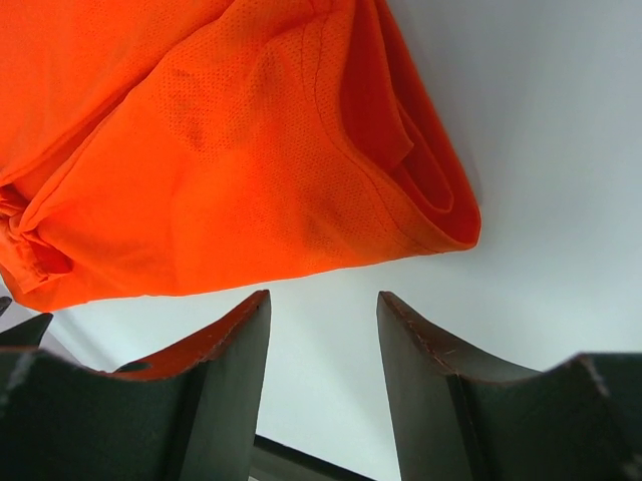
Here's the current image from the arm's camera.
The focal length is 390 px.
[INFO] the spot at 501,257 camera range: 17.1 cm
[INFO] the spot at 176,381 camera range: 6.1 cm
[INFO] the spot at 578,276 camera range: 15.9 cm
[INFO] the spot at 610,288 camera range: 15.5 cm
